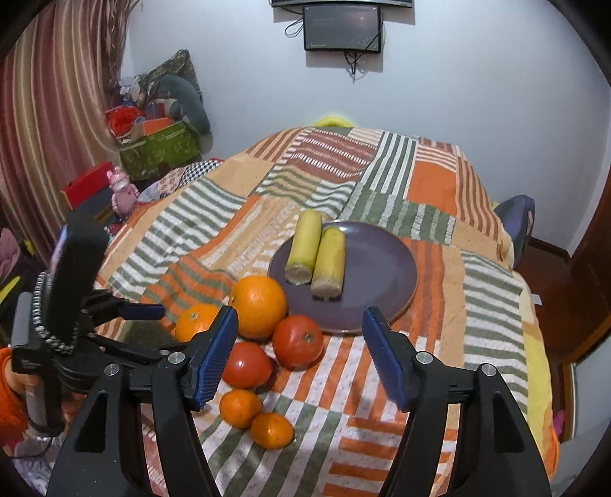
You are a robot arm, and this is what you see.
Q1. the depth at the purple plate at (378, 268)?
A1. About 30.4 cm

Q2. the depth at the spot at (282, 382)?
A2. About 20.2 cm

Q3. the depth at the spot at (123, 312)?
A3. About 18.2 cm

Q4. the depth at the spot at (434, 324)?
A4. About 23.7 cm

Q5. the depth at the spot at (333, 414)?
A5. About 17.4 cm

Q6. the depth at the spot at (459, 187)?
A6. About 45.3 cm

